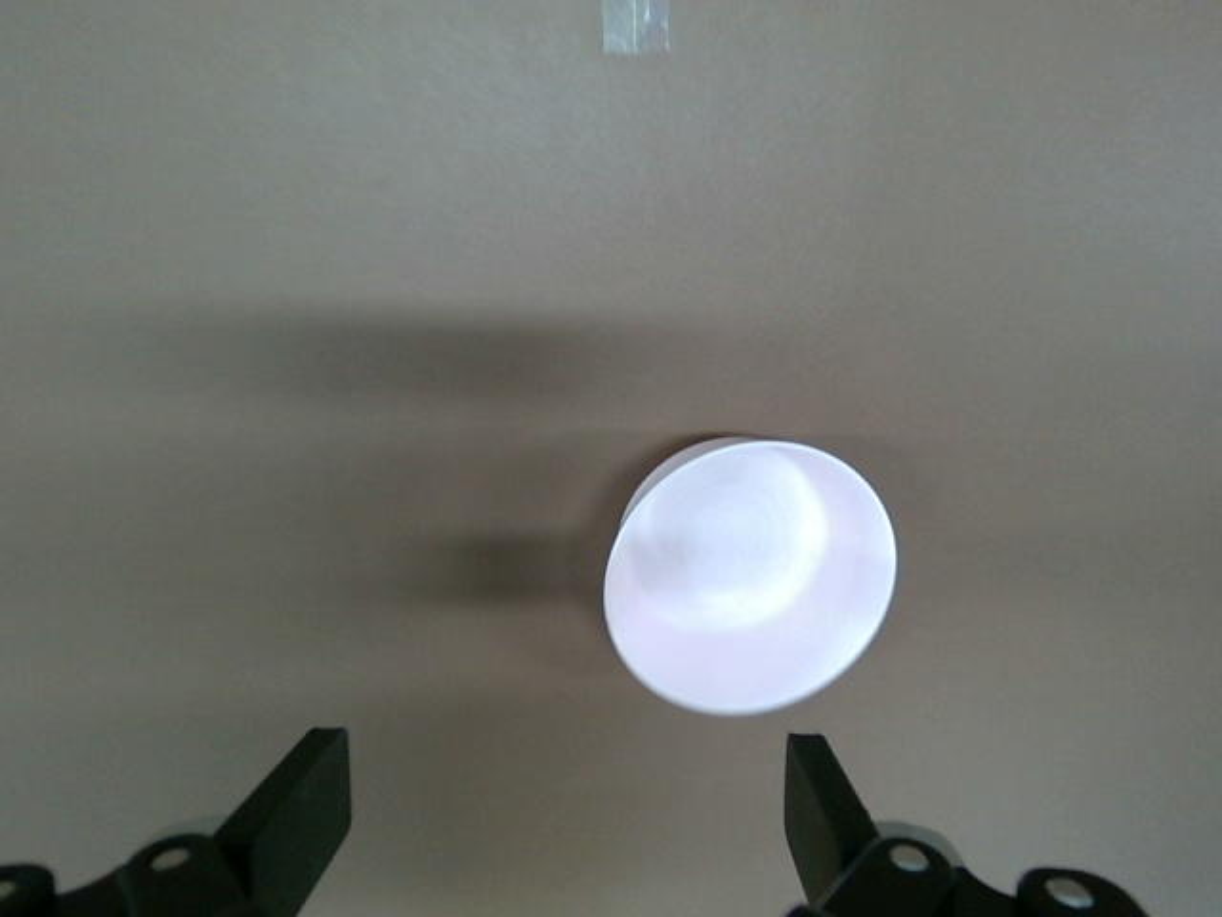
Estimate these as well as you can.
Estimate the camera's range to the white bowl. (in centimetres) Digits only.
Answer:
34.0
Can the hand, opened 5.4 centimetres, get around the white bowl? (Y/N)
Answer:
N
